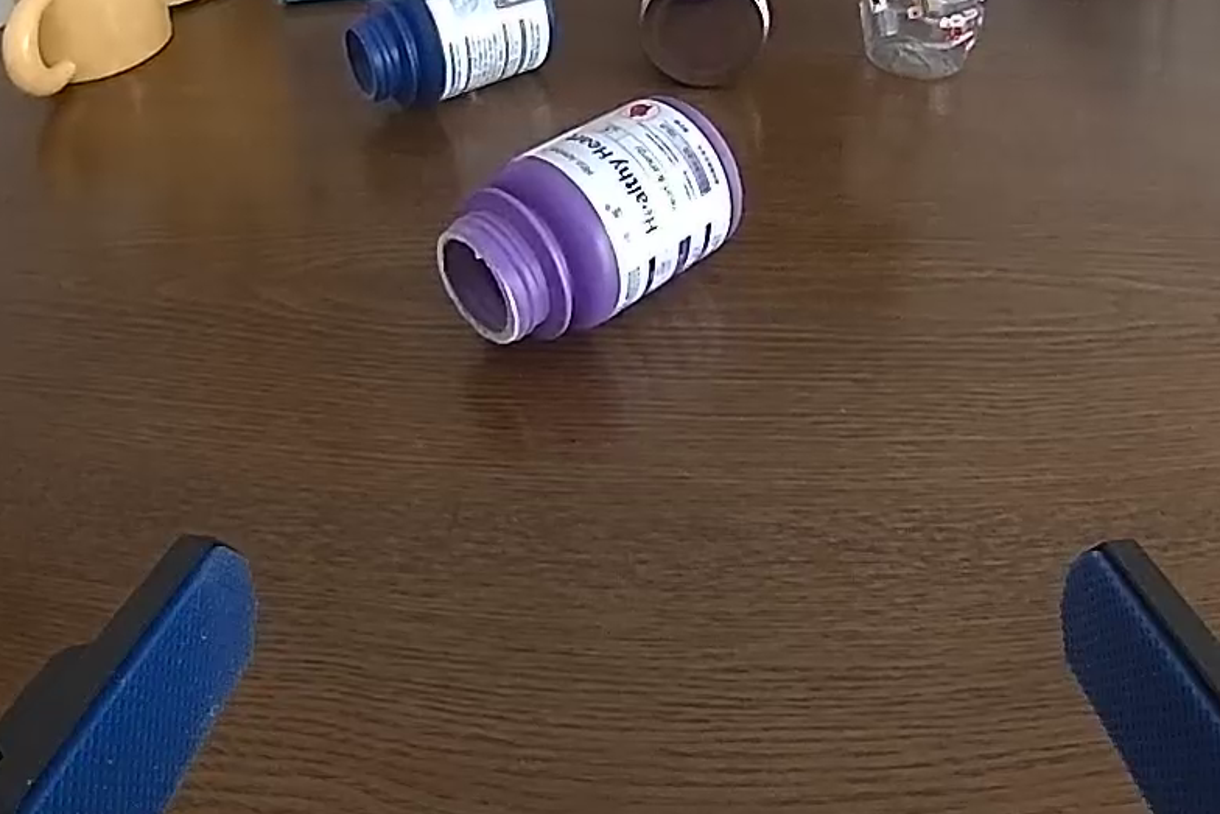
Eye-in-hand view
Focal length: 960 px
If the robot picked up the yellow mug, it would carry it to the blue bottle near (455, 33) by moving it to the right in the frame.
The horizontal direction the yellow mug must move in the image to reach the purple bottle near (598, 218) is right.
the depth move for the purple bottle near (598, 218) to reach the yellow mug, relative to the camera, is farther
